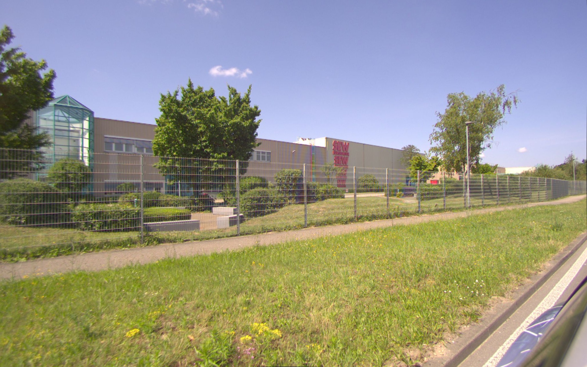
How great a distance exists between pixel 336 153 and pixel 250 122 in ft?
172

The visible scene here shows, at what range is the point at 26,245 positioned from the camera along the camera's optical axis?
5873mm

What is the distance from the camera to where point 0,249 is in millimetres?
5766

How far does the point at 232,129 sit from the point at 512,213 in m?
15.1

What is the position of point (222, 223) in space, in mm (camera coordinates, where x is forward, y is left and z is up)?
(12486, 2745, -1704)

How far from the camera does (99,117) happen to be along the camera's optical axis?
123 ft

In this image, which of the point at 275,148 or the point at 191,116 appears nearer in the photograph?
the point at 191,116

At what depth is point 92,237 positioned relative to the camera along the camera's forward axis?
7.26 m

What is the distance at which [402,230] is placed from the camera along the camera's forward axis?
26.9ft

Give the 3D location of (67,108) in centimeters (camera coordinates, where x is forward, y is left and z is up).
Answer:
(3289, 2405, 743)

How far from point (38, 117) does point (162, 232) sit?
134 ft

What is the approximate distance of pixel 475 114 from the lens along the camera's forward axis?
2125 centimetres

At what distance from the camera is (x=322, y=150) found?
66.7 metres

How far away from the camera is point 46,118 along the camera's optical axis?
3894 cm

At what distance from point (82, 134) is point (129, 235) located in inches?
1563

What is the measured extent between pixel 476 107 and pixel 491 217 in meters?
13.7

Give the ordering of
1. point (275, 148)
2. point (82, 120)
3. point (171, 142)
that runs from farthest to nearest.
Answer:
point (275, 148), point (82, 120), point (171, 142)

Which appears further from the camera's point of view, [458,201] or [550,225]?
[458,201]

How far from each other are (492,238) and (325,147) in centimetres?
6103

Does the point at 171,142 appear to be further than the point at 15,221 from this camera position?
Yes

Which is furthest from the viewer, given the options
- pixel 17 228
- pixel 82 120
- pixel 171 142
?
pixel 82 120

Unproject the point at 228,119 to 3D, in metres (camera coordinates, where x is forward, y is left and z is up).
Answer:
(18.75, 3.79, 3.59)

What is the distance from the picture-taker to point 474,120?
2140cm
